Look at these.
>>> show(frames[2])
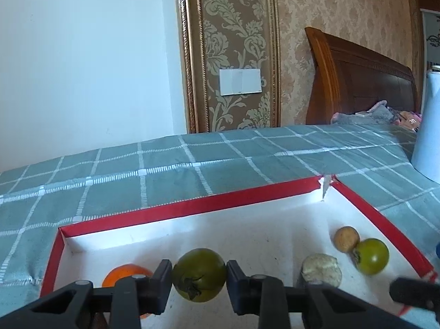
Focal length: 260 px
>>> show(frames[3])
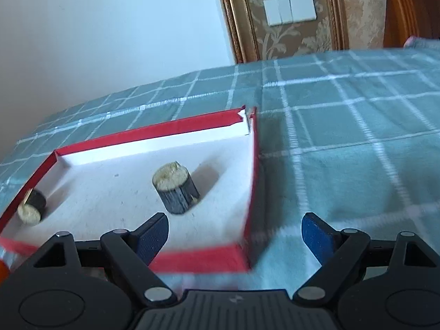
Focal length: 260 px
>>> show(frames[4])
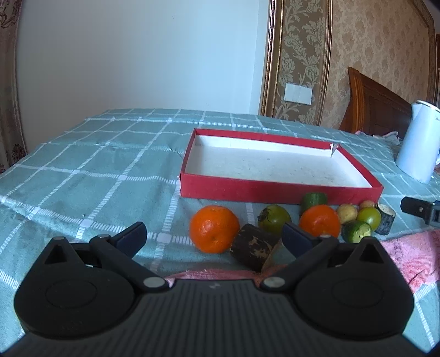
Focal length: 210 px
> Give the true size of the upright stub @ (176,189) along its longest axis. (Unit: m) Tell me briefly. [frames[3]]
close to 0.047 m
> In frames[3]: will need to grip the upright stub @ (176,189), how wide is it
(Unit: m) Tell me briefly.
I'd say 0.032 m.
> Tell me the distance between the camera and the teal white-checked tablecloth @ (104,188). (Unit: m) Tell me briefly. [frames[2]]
Estimated at 0.373 m.
